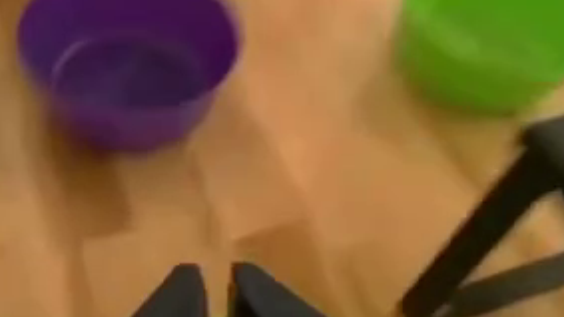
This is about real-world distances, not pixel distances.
pixel (463, 86) to pixel (459, 62) straight line = 1.9 centimeters
the purple bowl @ (126, 50) to pixel (110, 194) straight line = 10.3 centimeters
pixel (293, 304) to pixel (10, 212) straight line = 25.8 centimeters
pixel (341, 120) to pixel (391, 14) straight line = 10.2 centimeters
nearest pick (pixel (341, 120), pixel (293, 304)) = Pixel (293, 304)
distance camera to pixel (110, 194) = 32.5 centimeters
